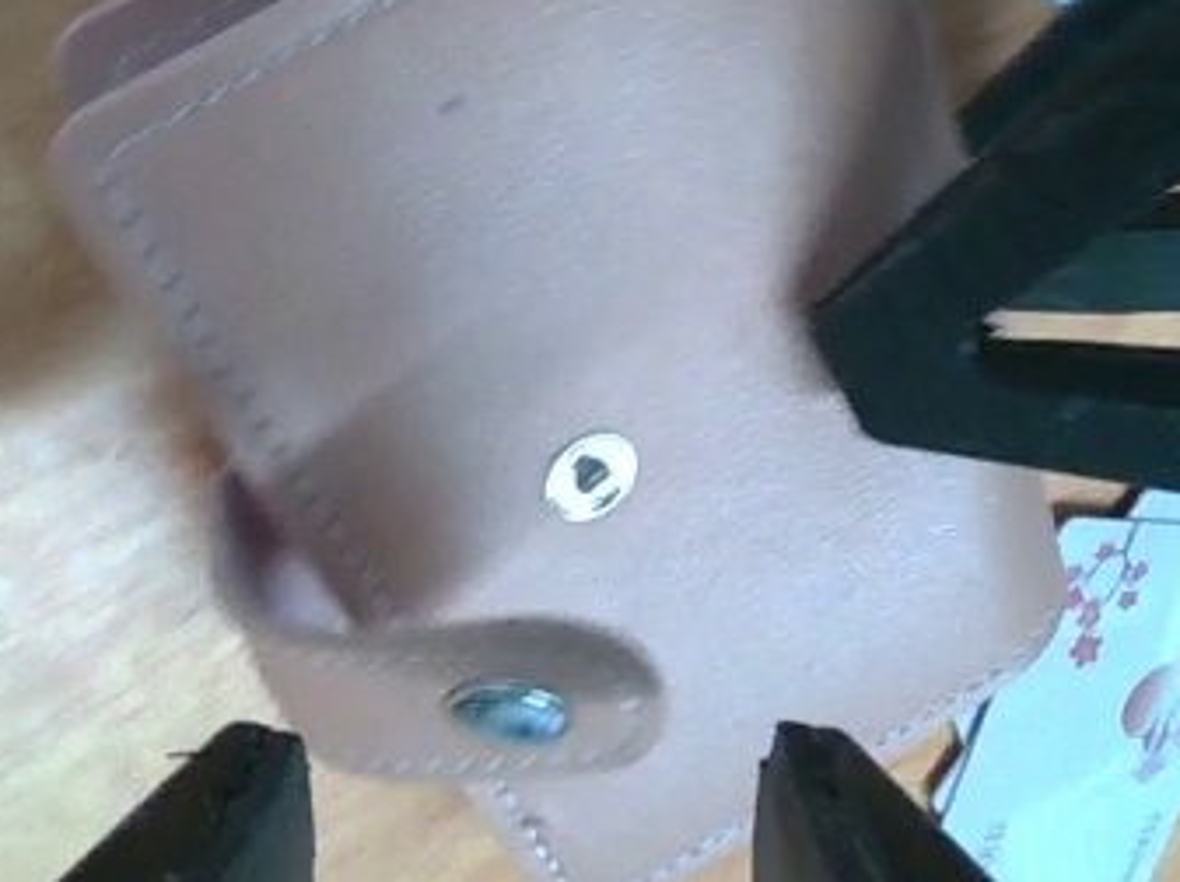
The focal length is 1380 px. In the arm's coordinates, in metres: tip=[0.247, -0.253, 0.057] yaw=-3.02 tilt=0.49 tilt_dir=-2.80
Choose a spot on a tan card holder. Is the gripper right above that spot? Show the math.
Tan card holder: at (484, 169)
Going straight down, the gripper lands at: (425, 659)
Offset right in the picture ≈ 0.010 m
Offset up in the picture ≈ 0.037 m
Picture right, in the arm's axes = (cos(yaw), sin(yaw)) = (cos(-3.02), sin(-3.02)) = (-0.993, -0.121)
Picture up, in the arm's axes = (-sin(yaw), cos(yaw)) = (0.121, -0.993)
Move = offset right × picture right + offset up × picture up = 0.010 × (-0.993, -0.121) + 0.037 × (0.121, -0.993) = (-0.005, -0.038) m
New position = tip + move = (0.247, -0.253) + (-0.005, -0.038) = (0.242, -0.291) m
Distance to move = √((-0.005)² + (-0.038)²) = 0.038 m
Lined up (within 0.02 m)? 0.038 ≥ 0.02, so no
